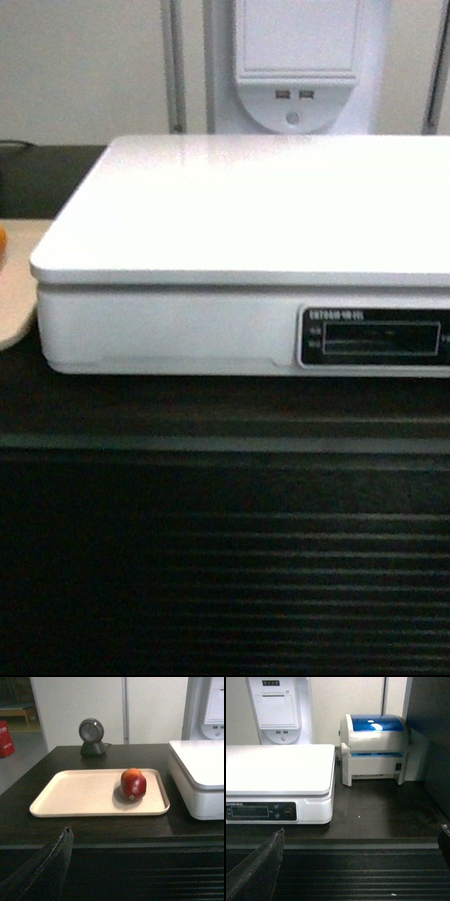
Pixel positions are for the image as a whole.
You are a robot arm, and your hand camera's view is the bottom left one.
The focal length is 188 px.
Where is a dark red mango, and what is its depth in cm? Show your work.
Location: (133, 784)
Endpoints: (121, 784), (146, 784)
Size in pixels = 146 - 121 = 25 px
True size ~ 5.7 cm
Depth = focal length * true size / size in pixels = 188 * 5.7 / 25 = 42.9 cm
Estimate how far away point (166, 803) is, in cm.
41.6
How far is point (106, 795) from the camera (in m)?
0.459
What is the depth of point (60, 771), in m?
0.599
